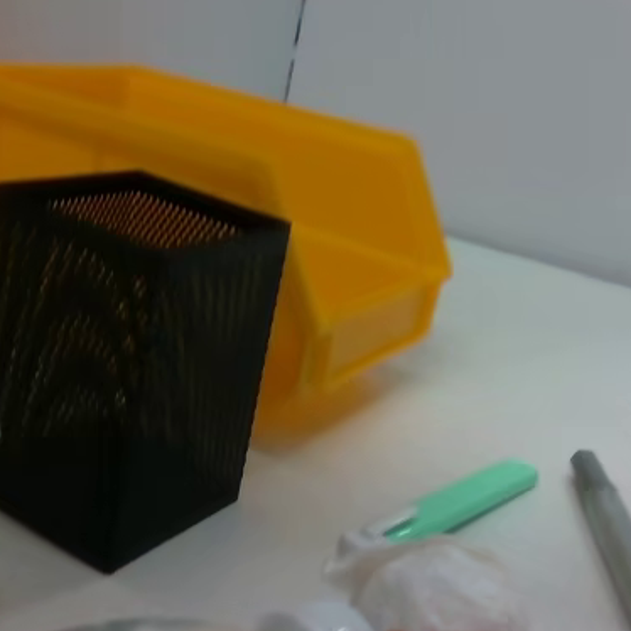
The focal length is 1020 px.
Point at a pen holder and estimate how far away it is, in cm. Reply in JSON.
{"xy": [125, 358], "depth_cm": 30.1}
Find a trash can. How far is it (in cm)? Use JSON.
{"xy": [343, 216], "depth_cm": 52.0}
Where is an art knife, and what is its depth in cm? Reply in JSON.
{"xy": [453, 503], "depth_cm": 38.5}
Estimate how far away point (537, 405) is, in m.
0.522
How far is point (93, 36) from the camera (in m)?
0.642
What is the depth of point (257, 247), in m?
0.328
